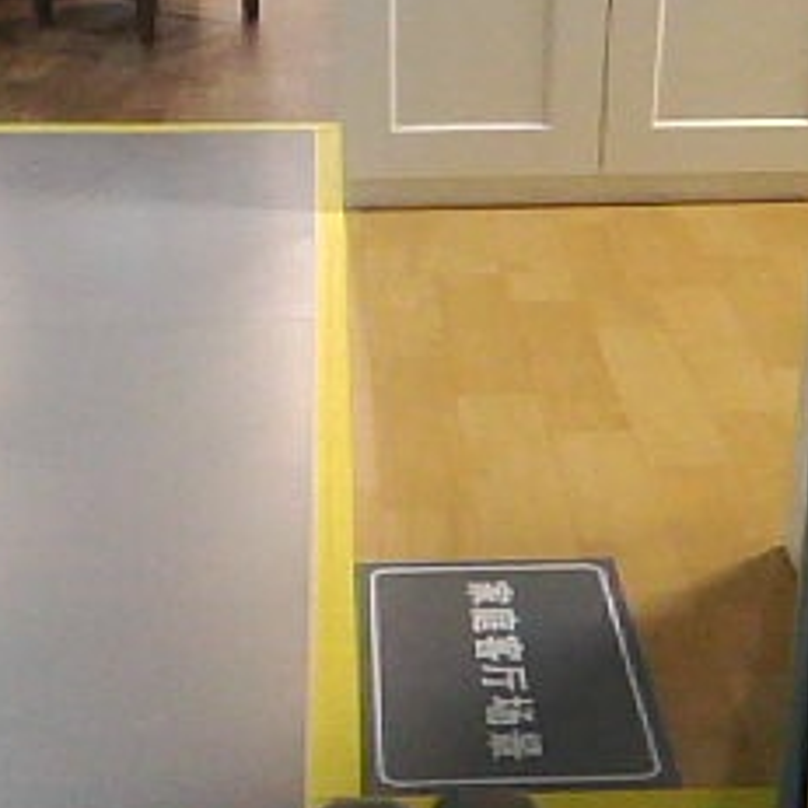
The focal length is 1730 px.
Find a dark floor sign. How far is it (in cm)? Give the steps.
Location: (508, 673)
Edges: (368, 680), (644, 672)
Apparent span = sqrt((644 - 368)^2 + (680 - 672)^2) = 276 px
True span ≈ 29.3 cm
Depth = focal length * true span / apparent span = 1730 * 29.3 / 276 = 183.7 cm
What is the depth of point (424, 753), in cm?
170.8
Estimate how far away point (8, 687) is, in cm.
182.7
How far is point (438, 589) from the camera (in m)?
1.993
